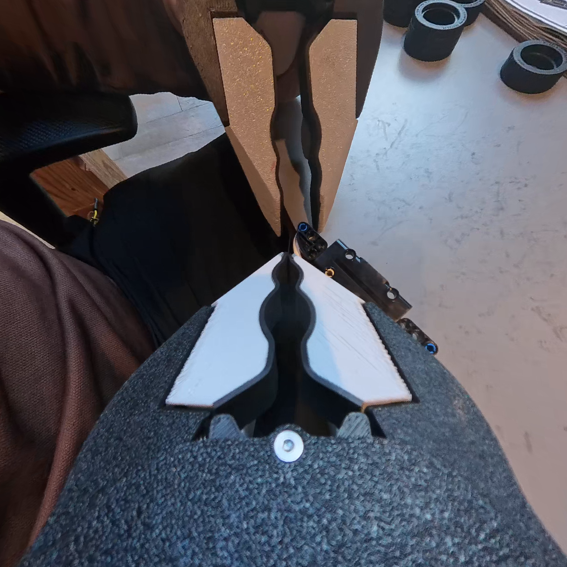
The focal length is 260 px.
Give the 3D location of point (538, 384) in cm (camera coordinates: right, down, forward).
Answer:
(13.6, 5.4, 13.2)

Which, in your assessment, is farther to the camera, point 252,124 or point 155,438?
point 252,124

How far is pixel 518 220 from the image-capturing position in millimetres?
165

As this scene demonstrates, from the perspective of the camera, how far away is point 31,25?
201mm

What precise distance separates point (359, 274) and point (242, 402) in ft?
0.331

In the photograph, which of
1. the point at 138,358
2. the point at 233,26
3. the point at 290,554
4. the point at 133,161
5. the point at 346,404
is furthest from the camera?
the point at 133,161

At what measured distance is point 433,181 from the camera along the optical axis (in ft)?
0.586

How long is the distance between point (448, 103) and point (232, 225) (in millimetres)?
209

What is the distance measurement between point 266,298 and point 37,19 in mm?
289

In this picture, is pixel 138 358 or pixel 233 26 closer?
pixel 233 26

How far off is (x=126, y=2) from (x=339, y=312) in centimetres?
26.2

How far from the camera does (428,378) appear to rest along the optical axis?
0.226 ft

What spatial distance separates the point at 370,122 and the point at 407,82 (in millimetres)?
57

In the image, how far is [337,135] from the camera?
0.446 ft

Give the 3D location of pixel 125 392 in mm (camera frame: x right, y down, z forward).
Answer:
(-40, 28, 67)

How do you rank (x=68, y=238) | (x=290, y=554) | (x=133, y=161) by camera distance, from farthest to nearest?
1. (x=133, y=161)
2. (x=68, y=238)
3. (x=290, y=554)

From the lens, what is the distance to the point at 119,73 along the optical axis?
0.751 ft

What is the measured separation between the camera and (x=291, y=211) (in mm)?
178

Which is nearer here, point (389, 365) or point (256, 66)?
point (389, 365)

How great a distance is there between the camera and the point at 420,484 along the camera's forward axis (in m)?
0.046

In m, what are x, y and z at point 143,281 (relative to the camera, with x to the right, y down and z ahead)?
(-0.131, -0.002, 0.244)

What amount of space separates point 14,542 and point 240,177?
264 mm

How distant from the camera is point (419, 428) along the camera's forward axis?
0.058 meters
